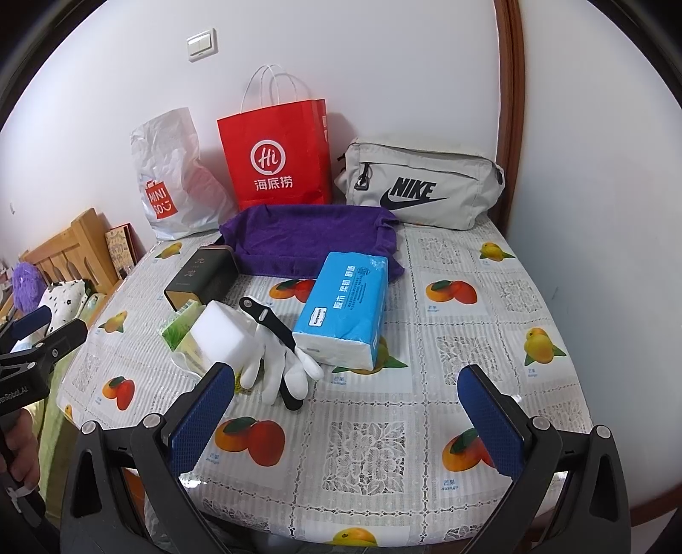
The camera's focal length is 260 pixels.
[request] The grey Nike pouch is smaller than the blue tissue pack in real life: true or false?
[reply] false
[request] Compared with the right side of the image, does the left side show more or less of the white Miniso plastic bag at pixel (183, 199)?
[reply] more
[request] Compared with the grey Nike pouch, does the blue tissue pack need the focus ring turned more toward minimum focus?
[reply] yes
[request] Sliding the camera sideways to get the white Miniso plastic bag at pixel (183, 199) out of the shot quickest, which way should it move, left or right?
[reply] right
